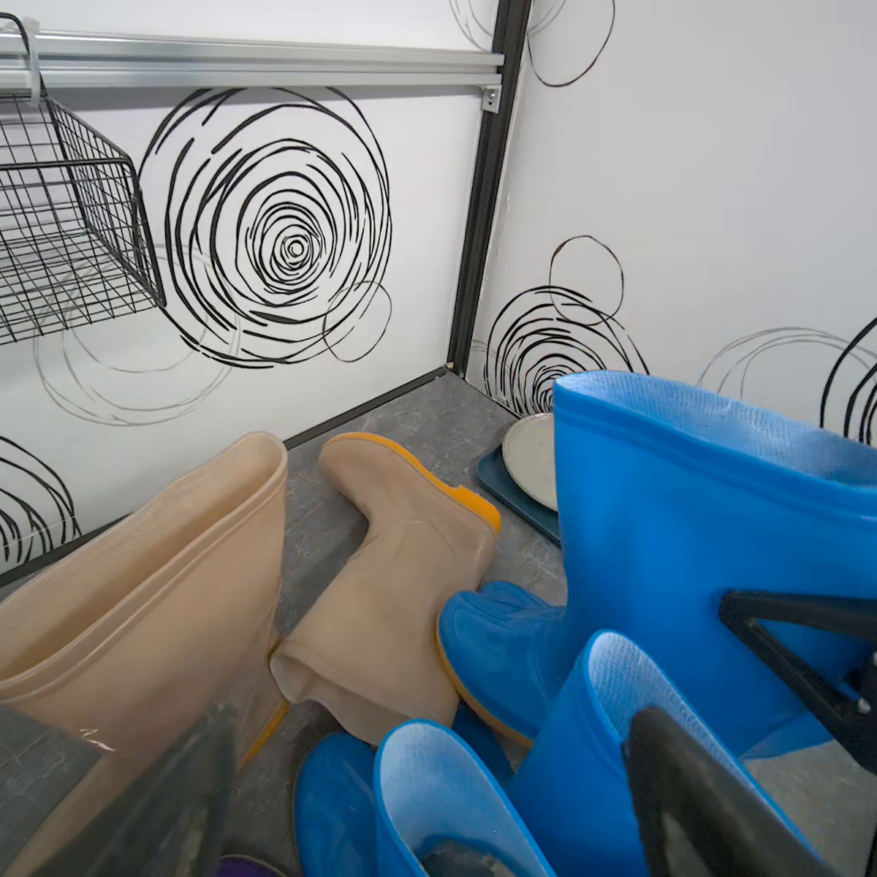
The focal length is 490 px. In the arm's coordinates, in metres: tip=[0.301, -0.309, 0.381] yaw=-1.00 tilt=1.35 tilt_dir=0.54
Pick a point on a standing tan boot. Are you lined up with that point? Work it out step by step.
Standing tan boot: at (132, 606)
Going straight down, the gripper lands at: (400, 864)
Gap right in the picture ≈ -0.128 m
Gap up in the picture ≈ 0.089 m
Picture right, in the arm's axes = (cos(yaw), sin(yaw)) = (cos(-1.00), sin(-1.00)) = (0.540, -0.841)
Picture up, in the arm's axes = (-sin(yaw), cos(yaw)) = (0.841, 0.540)
Move = gap right × picture right + gap up × picture up = -0.128 × (0.540, -0.841) + 0.089 × (0.841, 0.540) = (0.006, 0.156) m
Goal = tip + move = (0.301, -0.309) + (0.006, 0.156) = (0.307, -0.153) m
Distance to move = √(0.006² + 0.156²) = 0.156 m
Lined up (within 0.02 m)? 0.156 ≥ 0.02, so no
